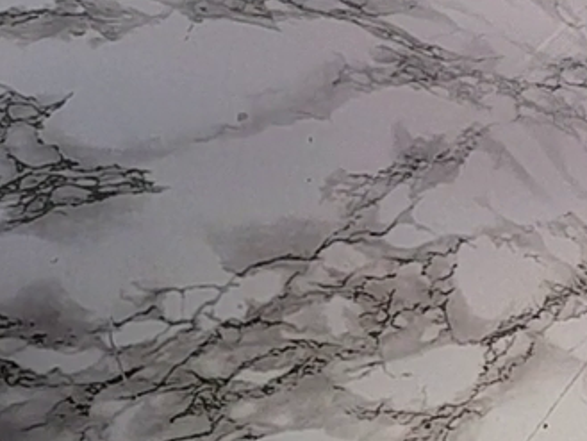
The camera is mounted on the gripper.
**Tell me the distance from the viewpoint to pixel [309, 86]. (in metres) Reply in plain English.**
Roughly 0.295 meters from the viewpoint.

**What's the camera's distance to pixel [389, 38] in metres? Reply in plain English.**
It's 0.341 meters away.

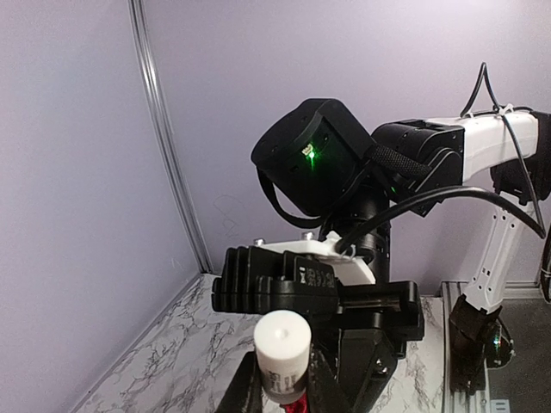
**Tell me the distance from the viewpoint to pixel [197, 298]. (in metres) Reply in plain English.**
Roughly 0.785 meters from the viewpoint.

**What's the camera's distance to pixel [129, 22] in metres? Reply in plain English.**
It's 0.611 meters away.

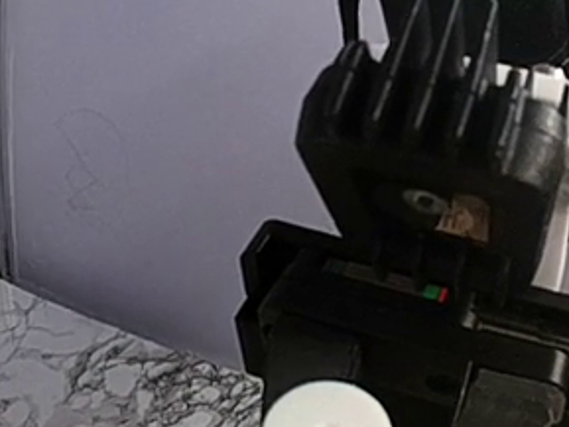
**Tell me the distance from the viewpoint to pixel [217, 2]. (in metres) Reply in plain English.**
Roughly 0.644 meters from the viewpoint.

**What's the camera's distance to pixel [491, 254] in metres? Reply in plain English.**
It's 0.103 meters away.

